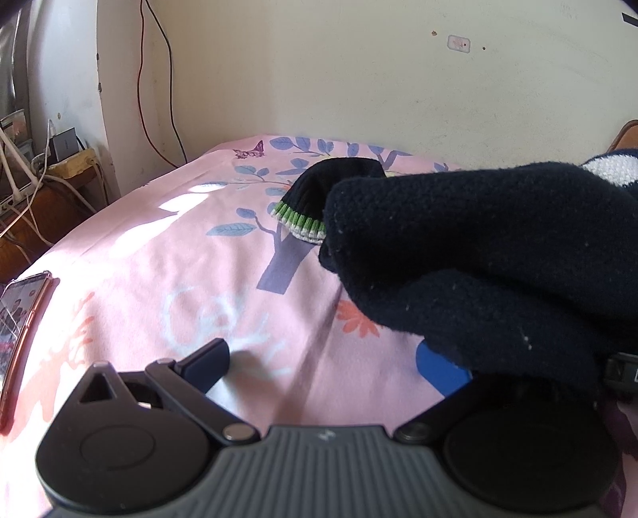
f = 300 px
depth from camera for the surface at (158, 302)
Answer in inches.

7.0 inches

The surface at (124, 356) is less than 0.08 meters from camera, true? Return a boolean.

false

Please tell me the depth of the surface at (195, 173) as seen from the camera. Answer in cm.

38.7 centimeters

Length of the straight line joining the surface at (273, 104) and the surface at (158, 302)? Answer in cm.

41.6 centimeters

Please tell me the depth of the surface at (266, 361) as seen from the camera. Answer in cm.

14.7 centimeters

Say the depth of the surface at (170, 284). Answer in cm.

19.4 centimeters

